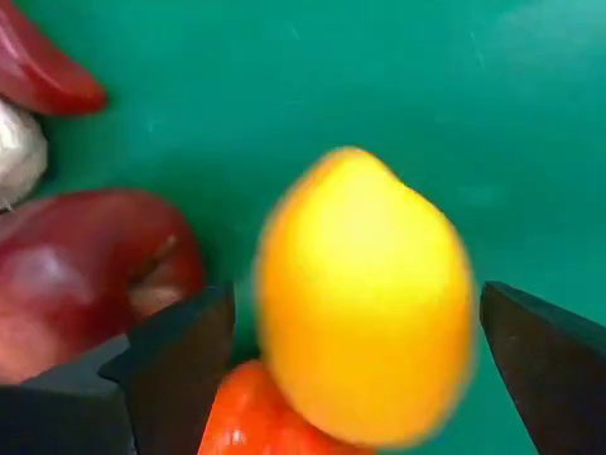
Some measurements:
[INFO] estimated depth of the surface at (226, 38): 14 centimeters.
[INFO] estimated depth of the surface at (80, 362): 7 centimeters.
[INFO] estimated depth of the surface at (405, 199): 11 centimeters.
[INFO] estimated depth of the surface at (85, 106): 15 centimeters.
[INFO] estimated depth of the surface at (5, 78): 14 centimeters.
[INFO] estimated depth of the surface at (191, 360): 8 centimeters.
